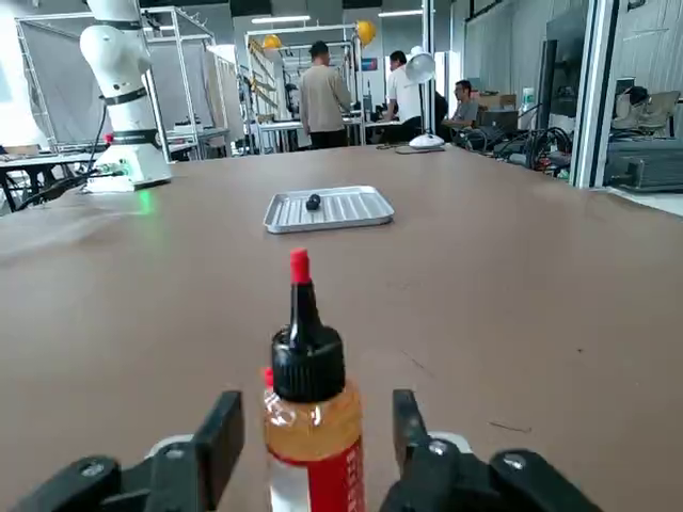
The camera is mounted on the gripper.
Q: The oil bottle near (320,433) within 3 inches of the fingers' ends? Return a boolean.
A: true
